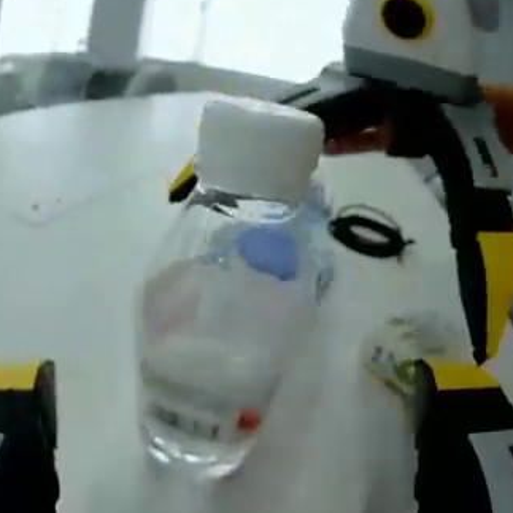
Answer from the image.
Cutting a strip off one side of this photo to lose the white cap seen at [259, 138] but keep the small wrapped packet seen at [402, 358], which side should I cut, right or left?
Left.
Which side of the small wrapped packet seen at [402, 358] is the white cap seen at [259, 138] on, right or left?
Left.
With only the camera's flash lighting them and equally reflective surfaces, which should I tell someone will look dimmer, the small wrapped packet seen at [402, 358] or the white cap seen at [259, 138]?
The small wrapped packet.
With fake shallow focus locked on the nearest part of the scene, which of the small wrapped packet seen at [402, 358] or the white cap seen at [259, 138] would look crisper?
The white cap.
